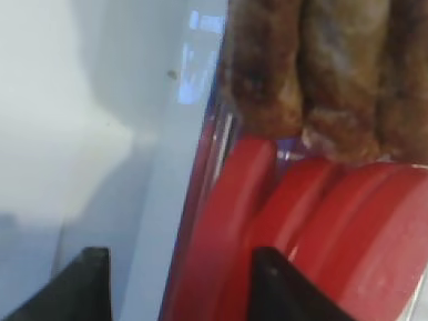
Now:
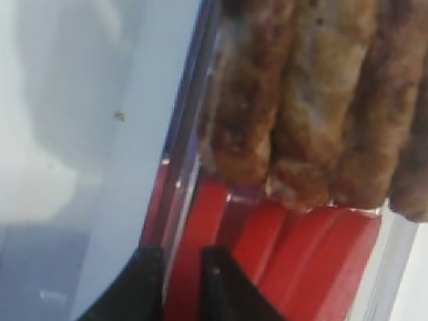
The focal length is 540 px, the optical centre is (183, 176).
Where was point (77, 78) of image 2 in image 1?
[130, 39]
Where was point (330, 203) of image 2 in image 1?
[385, 159]
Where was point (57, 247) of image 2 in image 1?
[116, 201]
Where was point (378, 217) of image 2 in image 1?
out of view
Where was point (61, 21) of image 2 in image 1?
out of view
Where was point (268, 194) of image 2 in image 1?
[308, 147]
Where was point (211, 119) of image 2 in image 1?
[228, 66]
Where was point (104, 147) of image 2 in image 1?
[158, 106]
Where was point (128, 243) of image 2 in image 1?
[184, 200]
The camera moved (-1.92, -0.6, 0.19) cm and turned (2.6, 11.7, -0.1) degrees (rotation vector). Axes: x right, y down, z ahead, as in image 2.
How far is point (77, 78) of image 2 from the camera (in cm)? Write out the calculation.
In image 1: (130, 39)
Lens distortion: small
Without the rotation = (130, 39) rotated by (-2.6, -11.7, 0.1) degrees = (16, 60)
Parallax in x = 16 - 77 = -61 px
Pixels from centre = 16 - 183 = -167 px
Depth = (focal length * move right - pixels from centre * move ahead) / parallax = (540 * (-1.92) - (-167) * 0.19) / (-61) = (-1036.8 - (-31.73)) / (-61) = -1005.07 / (-61) = 16.5 cm
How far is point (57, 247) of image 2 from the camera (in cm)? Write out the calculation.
In image 1: (116, 201)
Lens distortion: small
Without the rotation = (116, 201) rotated by (-2.6, -11.7, 0.1) degrees = (-1, 227)
Parallax in x = -1 - 57 = -58 px
Pixels from centre = -1 - 183 = -184 px
Depth = (focal length * move right - pixels from centre * move ahead) / parallax = (540 * (-1.92) - (-184) * 0.19) / (-58) = (-1036.8 - (-34.96)) / (-58) = -1001.84 / (-58) = 17.3 cm
